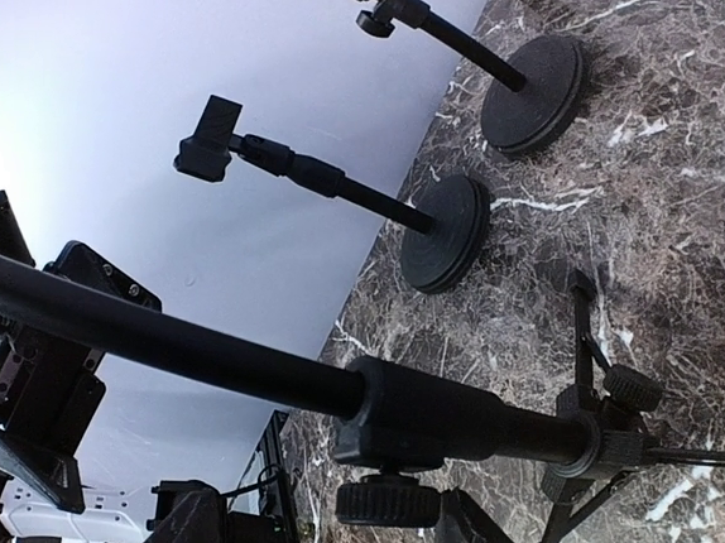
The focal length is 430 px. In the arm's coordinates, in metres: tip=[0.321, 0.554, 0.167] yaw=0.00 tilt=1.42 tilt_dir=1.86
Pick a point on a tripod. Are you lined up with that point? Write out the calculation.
Tripod: pixel (406, 419)
Spot straight below the gripper: (624, 524)
Offset right in the image: about 0.030 m (as if seen from straight overhead; perspective puts the point's pixel left of the landing spot)
Offset up in the image: about 0.012 m
Image right, in the arm's axes = (cos(yaw), sin(yaw)) = (cos(0.00), sin(0.00)) = (1.000, 0.000)
Image up, in the arm's axes = (-sin(yaw), cos(yaw)) = (0.000, 1.000)
Move = offset right * image right + offset up * image up = 0.030 * (1.000, 0.000) + 0.012 * (0.000, 1.000) = (0.030, 0.012) m
Goal = tip + move = (0.321, 0.554) + (0.030, 0.012) = (0.351, 0.566) m
Distance to move = sqrt(0.030^2 + 0.012^2) = 0.032 m
Lined up (within 0.02 m)? 0.032 >= 0.02, so no
